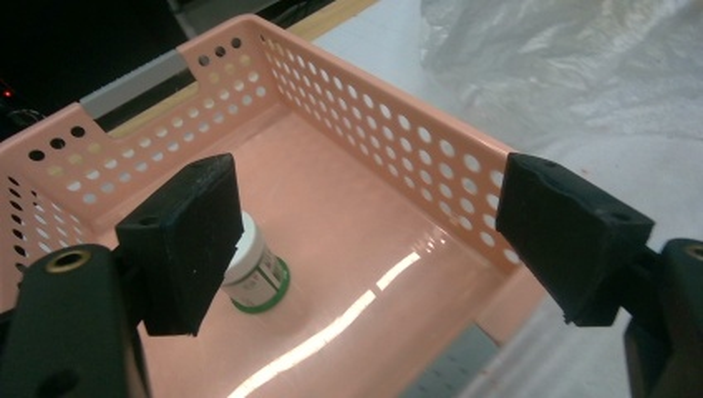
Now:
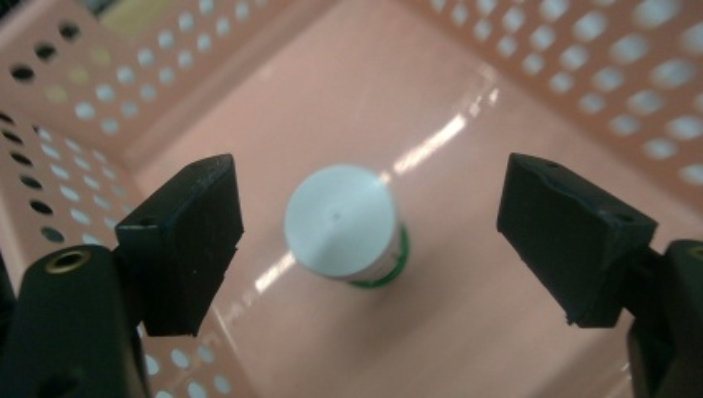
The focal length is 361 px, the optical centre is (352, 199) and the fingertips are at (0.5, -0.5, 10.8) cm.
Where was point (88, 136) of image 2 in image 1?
[70, 204]
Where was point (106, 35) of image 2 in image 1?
[103, 137]
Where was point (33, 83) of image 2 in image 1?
[41, 162]
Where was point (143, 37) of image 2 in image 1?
[129, 140]
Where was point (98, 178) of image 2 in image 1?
[68, 231]
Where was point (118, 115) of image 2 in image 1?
[97, 191]
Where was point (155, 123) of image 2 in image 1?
[125, 201]
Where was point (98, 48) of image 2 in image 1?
[95, 144]
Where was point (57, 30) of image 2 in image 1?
[69, 132]
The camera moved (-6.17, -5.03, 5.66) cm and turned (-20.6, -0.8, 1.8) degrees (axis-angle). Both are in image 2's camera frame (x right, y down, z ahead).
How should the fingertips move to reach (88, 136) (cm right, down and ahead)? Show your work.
Match in image 1: (70, 204)
Lens distortion: small
Without the rotation = (70, 204) rotated by (20.6, 0.8, -1.8) degrees = (60, 79)
Parallax in y = 79 - 136 = -57 px
Pixels from centre = 79 - 199 = -120 px
Depth = (focal length * move down - pixels from centre * move ahead) / parallax = (361 * (-5.03) - (-120) * 5.66) / (-57) = (-1815.83 - (-679.2)) / (-57) = -1136.63 / (-57) = 19.9 cm
Right of the camera ≈ -14.7 cm
Down from the camera ≈ -3.5 cm
Offset = (right, down, depth) - fingertips = (-14.7, -3.5, 19.9) - (0.5, -0.5, 10.8) = (-15.2, -3.0, 9.1) cm
Between the fingers? no
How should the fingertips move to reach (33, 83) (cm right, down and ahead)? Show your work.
Match in image 1: (41, 162)
Lens distortion: small
Without the rotation = (41, 162) rotated by (20.6, 0.8, -1.8) degrees = (15, 32)
Parallax in y = 32 - 83 = -51 px
Pixels from centre = 32 - 199 = -167 px
Depth = (focal length * move down - pixels from centre * move ahead) / parallax = (361 * (-5.03) - (-167) * 5.66) / (-51) = (-1815.83 - (-945.22)) / (-51) = -870.61 / (-51) = 17.1 cm
Right of the camera = (x - centre x) * depth / focal length = (33 - 352) * 17.1 / 361 = -15.1 cm
Down from the camera = (y - centre y) * depth / focal length = (83 - 199) * 17.1 / 361 = -5.5 cm
Offset = (right, down, depth) - fingertips = (-15.1, -5.5, 17.1) - (0.5, -0.5, 10.8) = (-15.6, -5.0, 6.3) cm
Between the fingers? no
